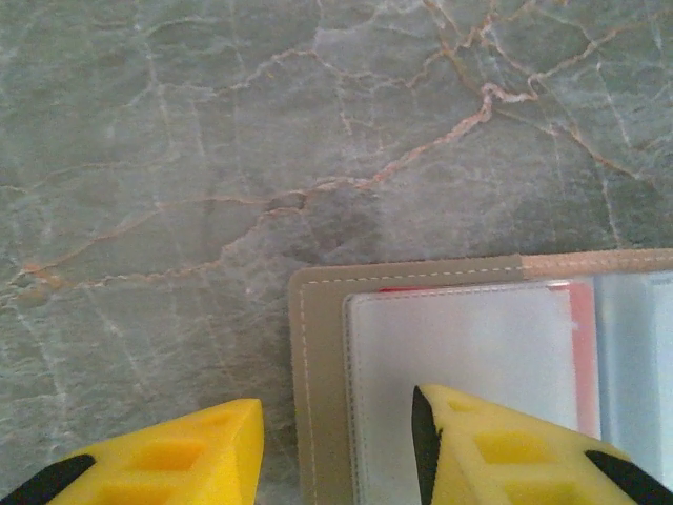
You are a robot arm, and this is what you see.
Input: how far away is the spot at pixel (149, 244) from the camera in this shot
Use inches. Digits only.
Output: 4
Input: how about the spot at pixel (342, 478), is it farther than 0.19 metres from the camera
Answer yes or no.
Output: no
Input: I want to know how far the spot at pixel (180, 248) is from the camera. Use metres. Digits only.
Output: 0.11
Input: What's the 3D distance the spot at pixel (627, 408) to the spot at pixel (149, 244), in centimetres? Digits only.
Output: 13
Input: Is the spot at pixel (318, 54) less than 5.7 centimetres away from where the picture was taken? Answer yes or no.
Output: no
